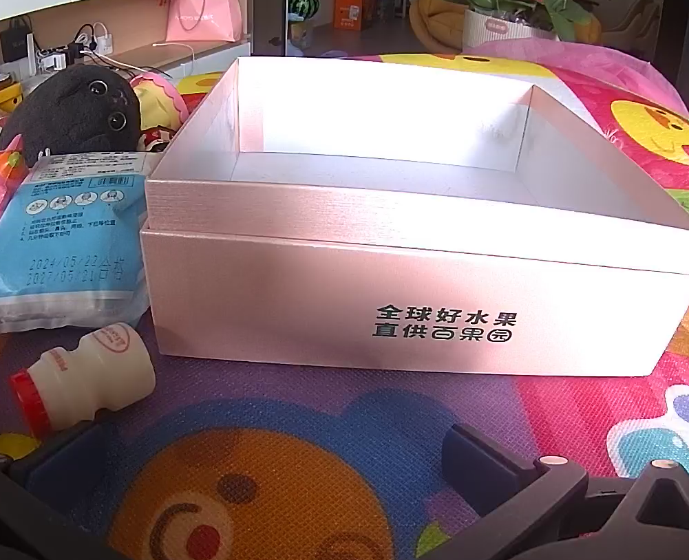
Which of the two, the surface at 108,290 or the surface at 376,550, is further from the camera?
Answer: The surface at 108,290 lies farther out.
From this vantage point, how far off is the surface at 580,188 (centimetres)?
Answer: 25.1 centimeters or so.
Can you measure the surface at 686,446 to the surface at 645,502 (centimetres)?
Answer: It's about 12.7 centimeters.
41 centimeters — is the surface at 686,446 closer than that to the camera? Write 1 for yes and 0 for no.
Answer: 1
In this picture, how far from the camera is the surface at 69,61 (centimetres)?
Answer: I'd estimate 152.3 centimeters.
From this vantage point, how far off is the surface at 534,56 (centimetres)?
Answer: 69.9 centimeters.
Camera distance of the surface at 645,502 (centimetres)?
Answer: 7.2 centimeters.
